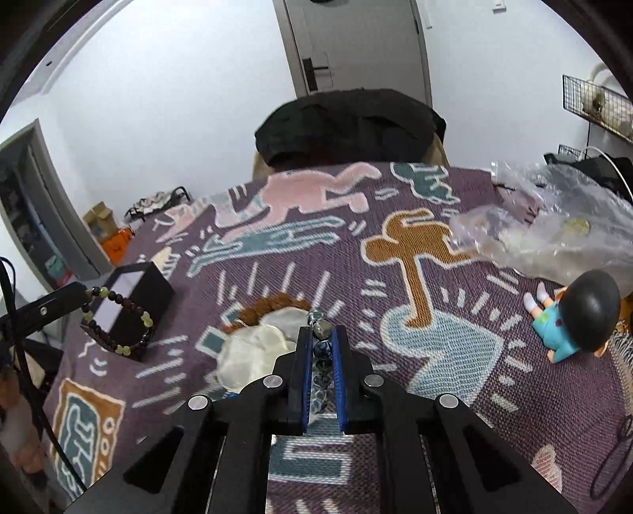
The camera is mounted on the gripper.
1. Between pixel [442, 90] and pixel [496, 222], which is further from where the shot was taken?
Of pixel [496, 222] and pixel [442, 90], the one with the larger depth is pixel [442, 90].
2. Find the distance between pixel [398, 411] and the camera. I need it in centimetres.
The depth of pixel [398, 411] is 6 centimetres.
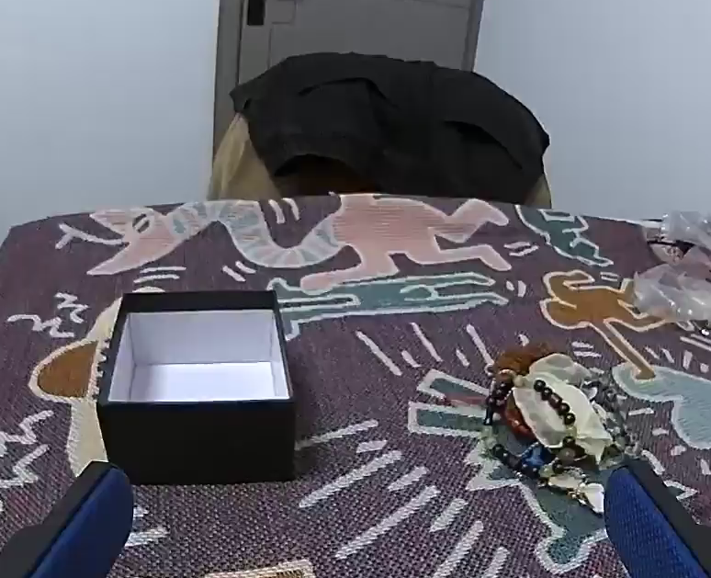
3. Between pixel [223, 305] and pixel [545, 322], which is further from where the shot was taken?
Of pixel [545, 322] and pixel [223, 305], the one with the larger depth is pixel [545, 322].
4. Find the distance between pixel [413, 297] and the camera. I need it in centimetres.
The depth of pixel [413, 297] is 51 centimetres.
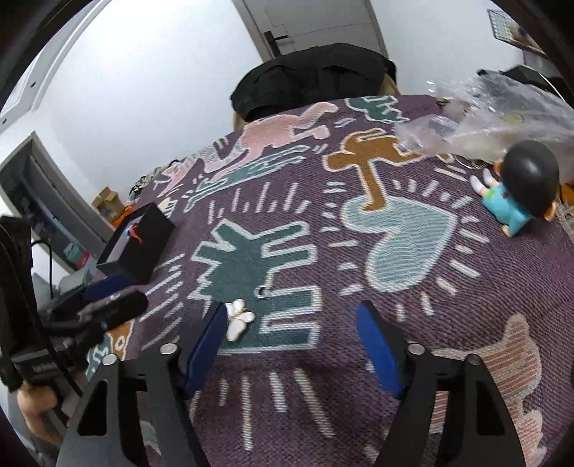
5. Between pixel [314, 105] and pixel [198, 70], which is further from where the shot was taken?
Of pixel [198, 70] and pixel [314, 105], the one with the larger depth is pixel [198, 70].
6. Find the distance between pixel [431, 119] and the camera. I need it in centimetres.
The depth of pixel [431, 119] is 22 centimetres.
